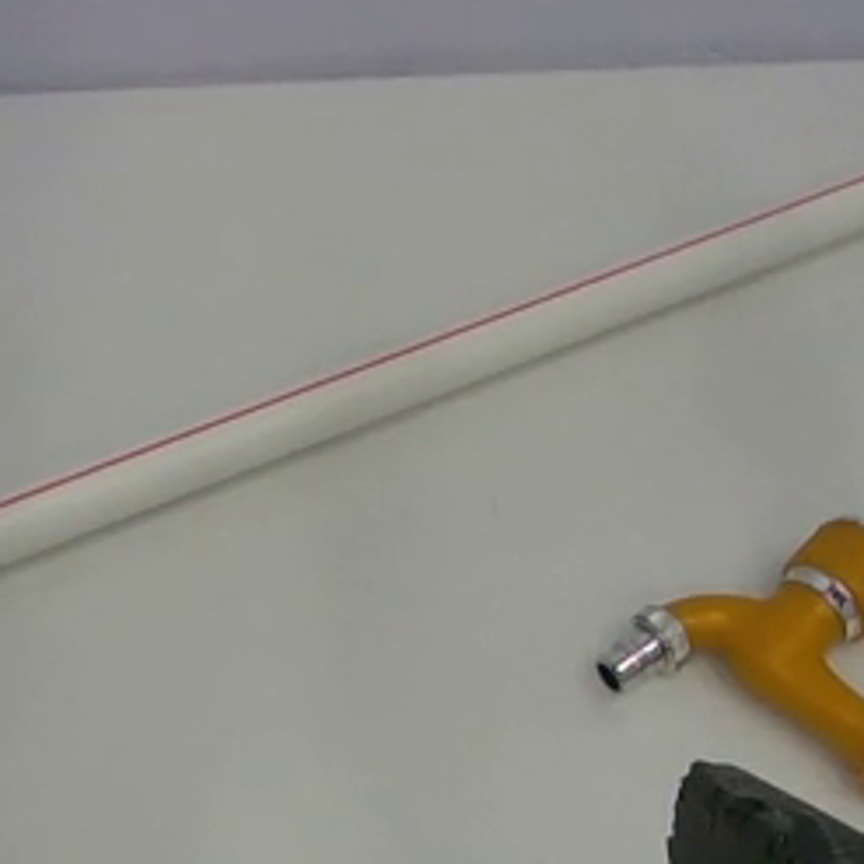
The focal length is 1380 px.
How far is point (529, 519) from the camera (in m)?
0.516
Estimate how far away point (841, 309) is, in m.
0.582
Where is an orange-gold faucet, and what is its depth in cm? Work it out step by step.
Position in the image: (844, 582)
Edge pixels: (782, 711), (862, 521)
Apparent span = sqrt((862 - 782)^2 + (711 - 521)^2) = 206 px
Physical span ≈ 7.2 cm
Distance = focal length * physical span / apparent span = 1380 * 7.2 / 206 = 48.2 cm
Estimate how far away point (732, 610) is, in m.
0.461
